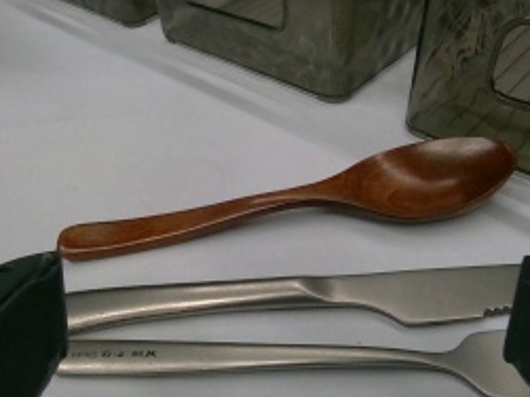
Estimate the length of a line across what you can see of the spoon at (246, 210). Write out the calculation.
Real size ≈ 18.0 cm
Edge pixels: (57, 242), (513, 166)
Apparent size = sqrt((513 - 57)^2 + (242 - 166)^2) = 462 px
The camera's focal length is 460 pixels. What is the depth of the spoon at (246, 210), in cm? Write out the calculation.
Depth = focal length * real size / apparent size = 460 * 18.0 / 462 = 17.9 cm
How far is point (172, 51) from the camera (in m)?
0.30
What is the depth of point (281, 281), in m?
0.16
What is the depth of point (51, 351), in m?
0.08
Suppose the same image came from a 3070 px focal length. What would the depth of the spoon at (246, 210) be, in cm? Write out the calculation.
Depth = focal length * real size / apparent size = 3070 * 18.0 / 462 = 119.6 cm
